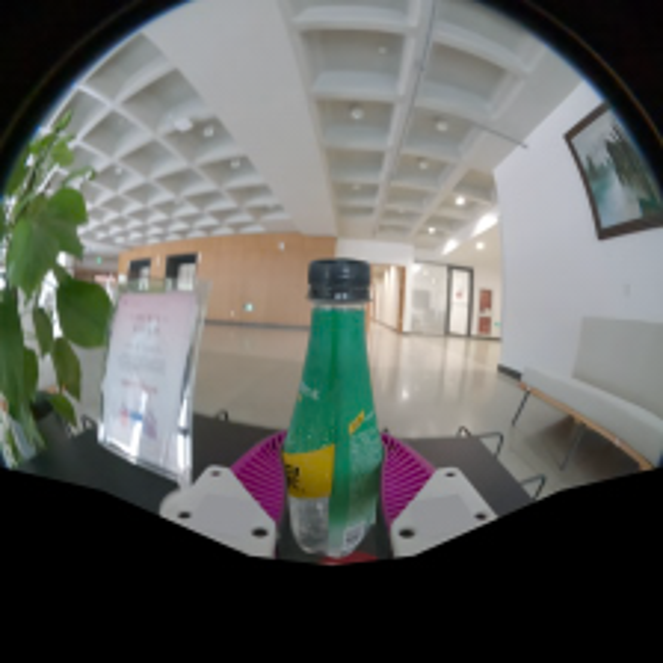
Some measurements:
<question>Length of the straight line joining the surface at (537, 409) and the surface at (489, 232)?
[a] 15.9 ft [b] 7.9 ft</question>
<answer>[a]</answer>
<question>Which is at a greater distance from the camera, the surface at (362, 250) or the surface at (214, 418)?
[a] the surface at (214, 418) [b] the surface at (362, 250)</question>
<answer>[b]</answer>
<question>I want to know how far the surface at (537, 409) is from the camera.
[a] 1.2 ft [b] 0.6 ft [c] 5.1 ft [d] 2.5 ft</question>
<answer>[c]</answer>
<question>Report the point-to-point distance between the surface at (395, 226) and the surface at (214, 418).
[a] 6.7 ft [b] 3.7 ft [c] 22.7 ft [d] 12.4 ft</question>
<answer>[c]</answer>
